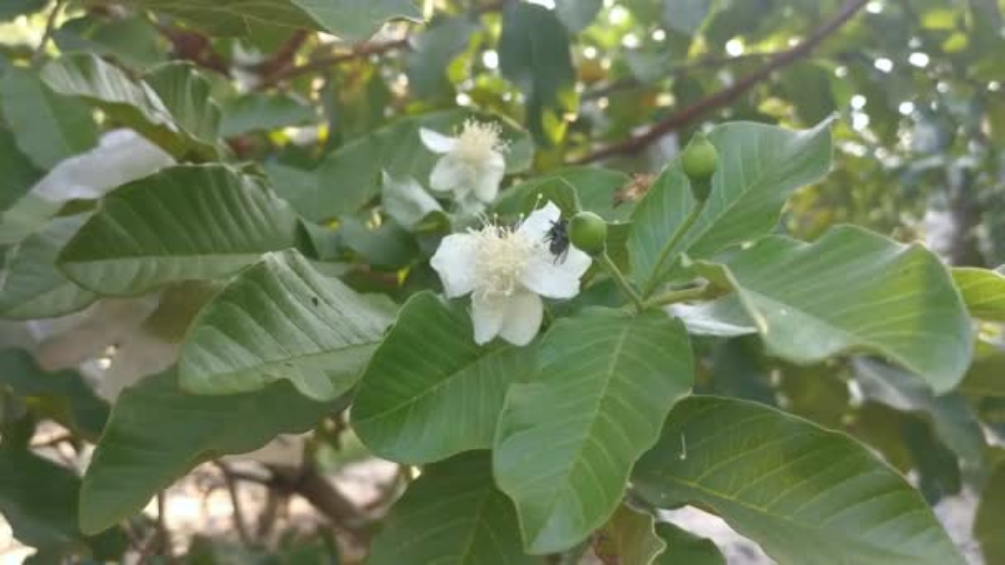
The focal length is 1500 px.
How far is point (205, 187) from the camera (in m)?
0.415
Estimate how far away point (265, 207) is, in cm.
43.4
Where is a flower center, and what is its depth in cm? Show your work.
Location: (500, 260)
Edge pixels: (491, 296), (508, 228)
Span in pixels = √((508 − 491)² + (296 − 228)²) = 70 px
Actual span ≈ 1.9 cm
Depth = focal length × actual span ÷ span in pixels = 1500 × 1.9 ÷ 70 = 40.7 cm
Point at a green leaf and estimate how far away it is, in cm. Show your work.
Location: (853, 303)
Edge pixels: (704, 266), (969, 332)
Span in pixels = √((969 − 704)² + (332 − 266)²) = 273 px
Actual span ≈ 6.0 cm
Depth = focal length × actual span ÷ span in pixels = 1500 × 6.0 ÷ 273 = 33.0 cm
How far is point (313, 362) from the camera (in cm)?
36.1
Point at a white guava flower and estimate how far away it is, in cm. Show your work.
Location: (509, 275)
Edge pixels: (443, 288), (589, 258)
Span in pixels = √((589 − 443)² + (288 − 258)²) = 149 px
Actual span ≈ 4.0 cm
Depth = focal length × actual span ÷ span in pixels = 1500 × 4.0 ÷ 149 = 40.3 cm
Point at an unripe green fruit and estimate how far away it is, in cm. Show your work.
Location: (700, 166)
Edge pixels: (700, 134), (701, 200)
Span in pixels = √((701 − 700)² + (200 − 134)²) = 66 px
Actual span ≈ 1.6 cm
Depth = focal length × actual span ÷ span in pixels = 1500 × 1.6 ÷ 66 = 36.4 cm
